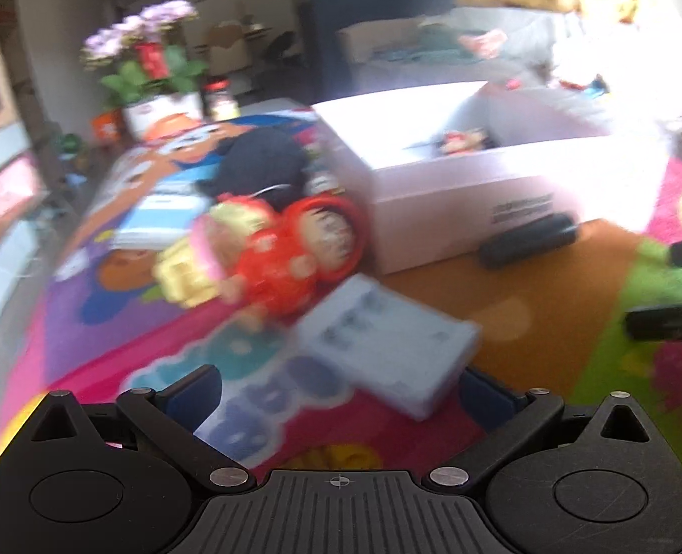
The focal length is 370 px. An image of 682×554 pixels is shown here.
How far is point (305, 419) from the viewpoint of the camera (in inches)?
6.24

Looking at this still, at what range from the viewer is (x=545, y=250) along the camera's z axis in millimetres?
218

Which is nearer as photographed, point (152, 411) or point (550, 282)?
point (152, 411)

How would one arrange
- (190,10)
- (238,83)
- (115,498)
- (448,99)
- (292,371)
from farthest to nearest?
(238,83) → (190,10) → (448,99) → (292,371) → (115,498)

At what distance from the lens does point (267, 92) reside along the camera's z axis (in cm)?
354.1

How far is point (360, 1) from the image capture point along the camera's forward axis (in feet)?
5.78

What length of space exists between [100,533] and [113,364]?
179mm

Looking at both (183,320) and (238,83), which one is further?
(238,83)

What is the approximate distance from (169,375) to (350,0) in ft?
7.52

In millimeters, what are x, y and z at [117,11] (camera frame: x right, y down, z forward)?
(-3256, -3876, 3653)

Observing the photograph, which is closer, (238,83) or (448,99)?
(448,99)

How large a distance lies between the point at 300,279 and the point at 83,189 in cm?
291.7

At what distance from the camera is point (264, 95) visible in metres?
3.52

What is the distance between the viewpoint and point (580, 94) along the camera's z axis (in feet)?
2.75

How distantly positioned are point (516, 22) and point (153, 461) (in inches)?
77.61

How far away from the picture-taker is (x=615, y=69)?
75.6 cm

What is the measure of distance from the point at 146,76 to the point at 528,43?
1.59 meters

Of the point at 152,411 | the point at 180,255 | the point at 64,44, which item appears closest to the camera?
the point at 152,411

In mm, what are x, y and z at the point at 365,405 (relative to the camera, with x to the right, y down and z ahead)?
(11, 58, 160)

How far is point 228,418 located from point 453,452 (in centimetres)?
10.3

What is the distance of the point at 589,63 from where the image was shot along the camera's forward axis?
0.83m

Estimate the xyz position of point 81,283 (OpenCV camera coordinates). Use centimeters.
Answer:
(-22.0, 0.5, 26.1)

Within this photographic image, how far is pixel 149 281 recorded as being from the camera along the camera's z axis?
0.832 ft
